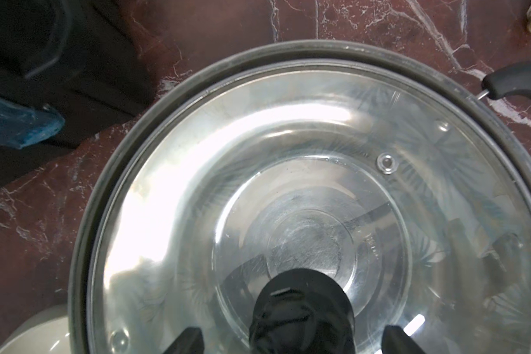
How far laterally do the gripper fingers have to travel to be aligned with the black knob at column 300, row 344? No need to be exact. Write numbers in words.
three millimetres right
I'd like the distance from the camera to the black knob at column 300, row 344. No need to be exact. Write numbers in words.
eighty-nine millimetres
